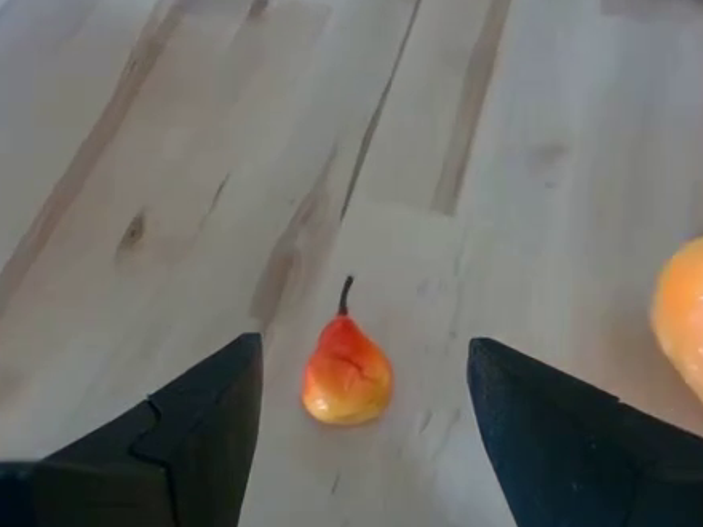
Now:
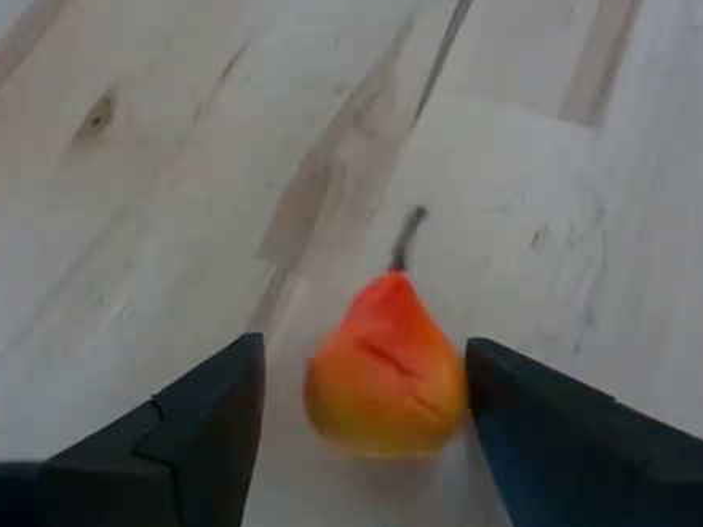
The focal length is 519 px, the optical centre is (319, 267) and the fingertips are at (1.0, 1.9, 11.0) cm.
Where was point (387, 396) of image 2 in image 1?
[350, 384]
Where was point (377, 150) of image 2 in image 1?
[319, 240]
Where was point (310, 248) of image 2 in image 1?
[281, 307]
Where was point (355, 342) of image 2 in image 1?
[331, 355]
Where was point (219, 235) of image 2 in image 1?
[223, 304]
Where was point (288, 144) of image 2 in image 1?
[262, 240]
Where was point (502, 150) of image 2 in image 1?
[397, 234]
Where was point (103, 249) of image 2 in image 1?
[147, 320]
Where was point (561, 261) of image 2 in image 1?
[435, 302]
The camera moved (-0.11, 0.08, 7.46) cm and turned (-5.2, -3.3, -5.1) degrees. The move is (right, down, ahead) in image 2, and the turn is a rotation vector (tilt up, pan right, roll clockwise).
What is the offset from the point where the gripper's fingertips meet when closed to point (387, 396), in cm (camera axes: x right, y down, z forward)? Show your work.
Same point in image 1: (350, 384)
Lens distortion: small
Without the rotation = (350, 384) rotated by (5.2, 3.3, 5.1) degrees = (371, 339)
Shift in y = 339 - 396 = -57 px
Pixels from centre = 339 - 267 = 72 px
Depth = (focal length · move down - pixels from centre · move ahead) / shift = (519 · 0.08 - 72 · 7.46) / (-57) = (41.52 - 537.12) / (-57) = -495.6 / (-57) = 8.7 cm
Right of the camera = (x - centre x) · depth / focal length = (387 - 319) · 8.7 / 519 = 1.1 cm
Down from the camera = (y - centre y) · depth / focal length = (396 - 267) · 8.7 / 519 = 2.2 cm
From the fingertips = (right, down, depth) - fingertips = (1.1, 2.2, 8.7) - (1.0, 1.9, 11.0) = (0.1, 0.3, -2.3) cm
If I closed now, would that point be between the fingertips? yes
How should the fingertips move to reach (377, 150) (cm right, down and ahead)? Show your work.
Same point in image 1: (319, 240)
Lens distortion: small
Without the rotation = (319, 240) rotated by (5.2, 3.3, 5.1) degrees = (354, 194)
Shift in y = 194 - 150 = 44 px
Pixels from centre = 194 - 267 = -73 px
Depth = (focal length · move down - pixels from centre · move ahead) / shift = (519 · 0.08 - (-73) · 7.46) / 44 = (41.52 - (-544.58)) / 44 = 586.1 / 44 = 13.3 cm
Right of the camera = (x - centre x) · depth / focal length = (377 - 319) · 13.3 / 519 = 1.5 cm
Down from the camera = (y - centre y) · depth / focal length = (150 - 267) · 13.3 / 519 = -3.0 cm
From the fingertips = (right, down, depth) - fingertips = (1.5, -3.0, 13.3) - (1.0, 1.9, 11.0) = (0.5, -4.9, 2.3) cm
If I closed now, would that point be between the fingertips? no
